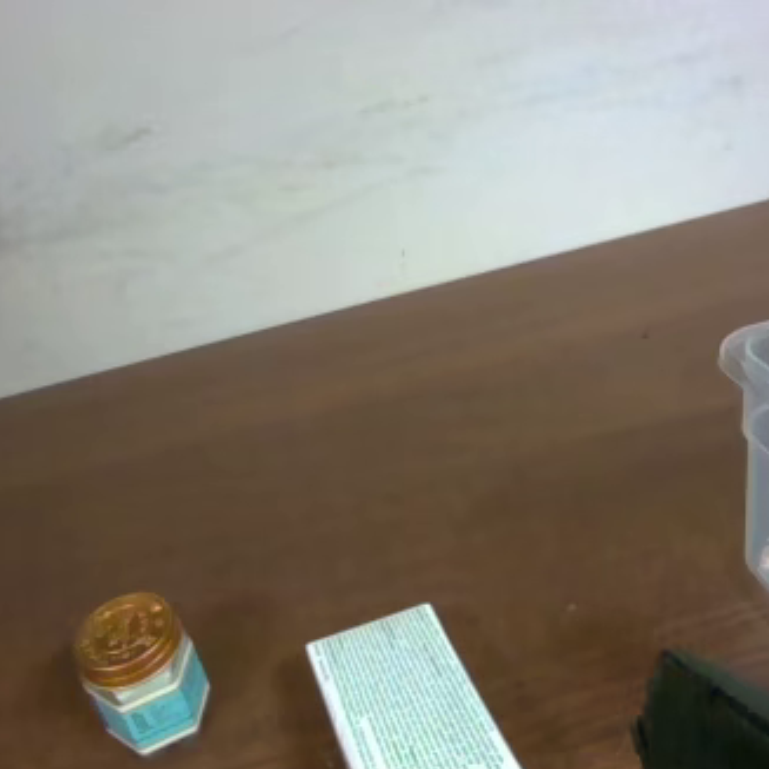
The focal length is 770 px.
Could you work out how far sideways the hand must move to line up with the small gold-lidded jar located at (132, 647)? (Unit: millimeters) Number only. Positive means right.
-53
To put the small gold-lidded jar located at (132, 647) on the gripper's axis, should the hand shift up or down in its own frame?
down
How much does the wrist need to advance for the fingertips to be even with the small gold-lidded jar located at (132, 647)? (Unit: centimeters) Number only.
14.5
